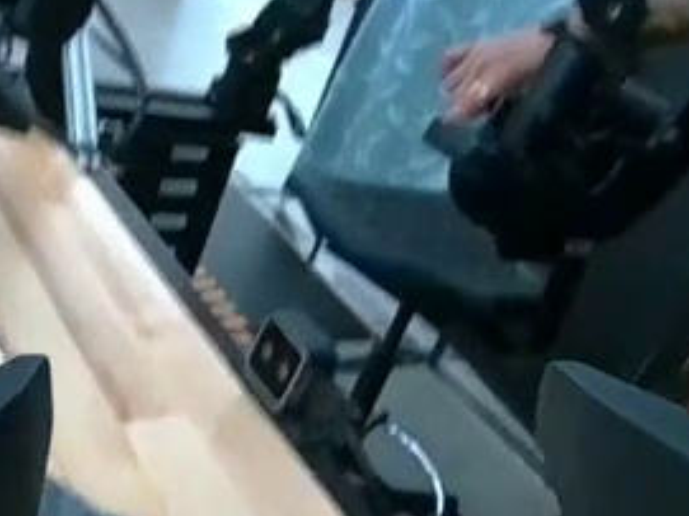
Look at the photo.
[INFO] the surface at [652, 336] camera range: 2.2 m.
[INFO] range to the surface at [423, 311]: 1.3 m.
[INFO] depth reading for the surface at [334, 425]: 0.5 m.
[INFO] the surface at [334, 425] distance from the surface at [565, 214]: 0.8 m.
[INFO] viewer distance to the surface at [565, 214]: 1.2 m.
